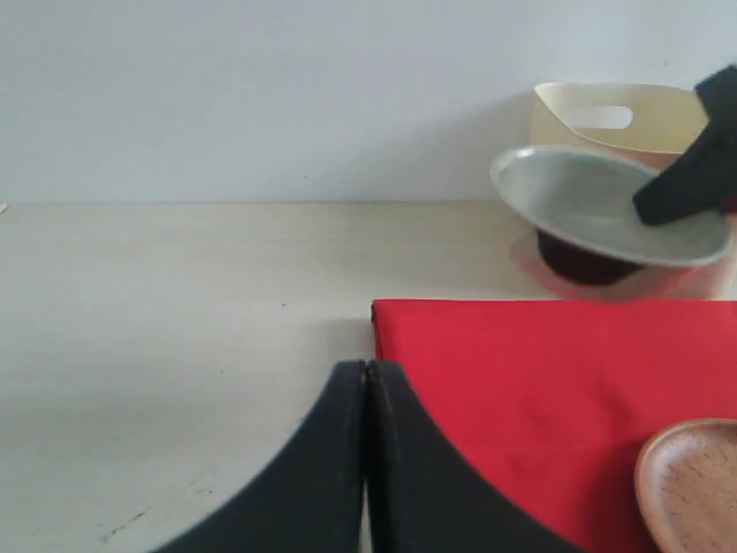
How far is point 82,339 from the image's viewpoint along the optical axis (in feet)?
1.463

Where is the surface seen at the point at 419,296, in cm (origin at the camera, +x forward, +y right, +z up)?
(50.2, 4.7, -4.1)

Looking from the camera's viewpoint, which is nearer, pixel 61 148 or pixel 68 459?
pixel 68 459

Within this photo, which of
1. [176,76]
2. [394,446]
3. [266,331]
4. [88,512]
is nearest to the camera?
[394,446]

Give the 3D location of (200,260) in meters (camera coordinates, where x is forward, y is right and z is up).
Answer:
(0.552, -0.161, -0.010)

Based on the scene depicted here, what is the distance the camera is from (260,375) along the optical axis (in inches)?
16.19

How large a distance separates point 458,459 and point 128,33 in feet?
1.963

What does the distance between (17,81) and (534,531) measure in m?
0.676

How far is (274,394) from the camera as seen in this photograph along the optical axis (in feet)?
1.293

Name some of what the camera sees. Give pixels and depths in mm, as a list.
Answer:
- bare table (172,287): 511 mm

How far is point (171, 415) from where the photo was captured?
0.377 meters

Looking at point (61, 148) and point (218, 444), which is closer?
point (218, 444)

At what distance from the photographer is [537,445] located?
0.345m

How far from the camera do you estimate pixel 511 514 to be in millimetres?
67

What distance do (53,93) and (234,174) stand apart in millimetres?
197

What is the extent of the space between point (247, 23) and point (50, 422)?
0.398 metres

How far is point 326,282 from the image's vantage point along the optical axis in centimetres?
51.9

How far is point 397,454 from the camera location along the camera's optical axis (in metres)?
0.081
